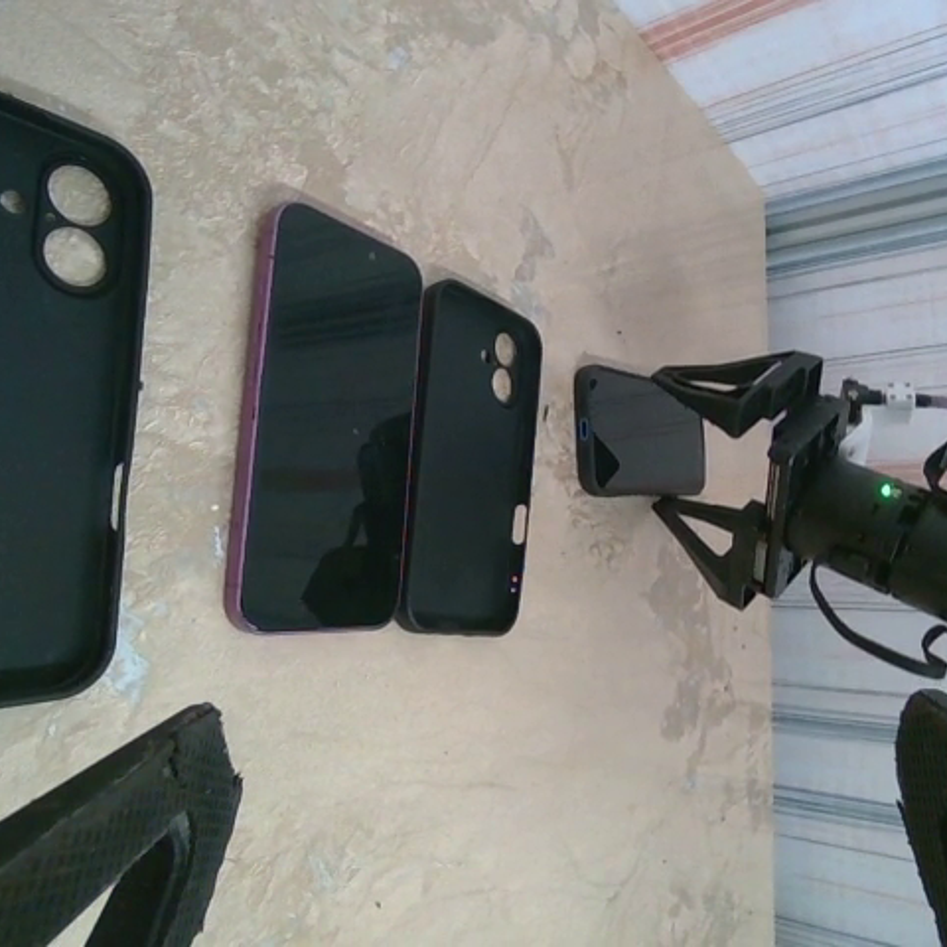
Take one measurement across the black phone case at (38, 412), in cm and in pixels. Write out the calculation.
Actual span: about 15.2 cm
Opposite edges: (38, 109), (38, 699)
Apparent span = 699 - 109 = 590 px
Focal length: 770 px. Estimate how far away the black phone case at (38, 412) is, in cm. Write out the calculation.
Depth = focal length * actual span / apparent span = 770 * 15.2 / 590 = 19.8 cm
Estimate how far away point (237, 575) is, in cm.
24.1
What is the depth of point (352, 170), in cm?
29.8
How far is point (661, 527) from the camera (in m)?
0.508
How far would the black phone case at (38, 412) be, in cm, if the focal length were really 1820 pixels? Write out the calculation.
Depth = focal length * actual span / apparent span = 1820 * 15.2 / 590 = 46.9 cm
